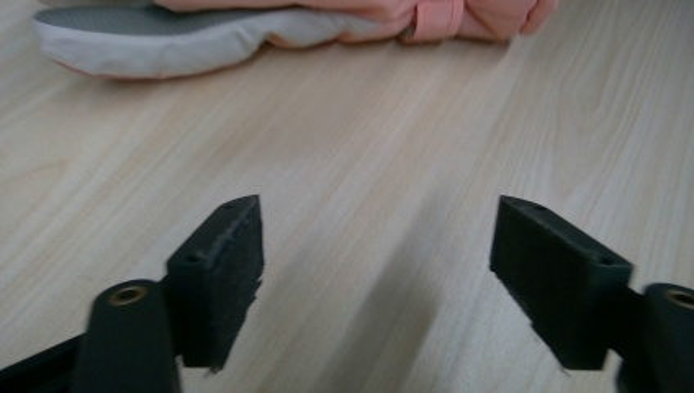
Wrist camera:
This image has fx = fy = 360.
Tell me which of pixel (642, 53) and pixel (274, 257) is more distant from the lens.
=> pixel (642, 53)
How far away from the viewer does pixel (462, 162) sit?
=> 14.7 centimetres
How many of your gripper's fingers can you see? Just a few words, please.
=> Two gripper fingers
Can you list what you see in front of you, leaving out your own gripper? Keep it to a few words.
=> A pink and grey fabric item, wood-grain surface
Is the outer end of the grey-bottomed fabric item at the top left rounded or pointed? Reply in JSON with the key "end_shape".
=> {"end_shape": "rounded"}
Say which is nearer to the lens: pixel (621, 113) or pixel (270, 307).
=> pixel (270, 307)
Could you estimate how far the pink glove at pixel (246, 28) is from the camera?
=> 13.0 centimetres
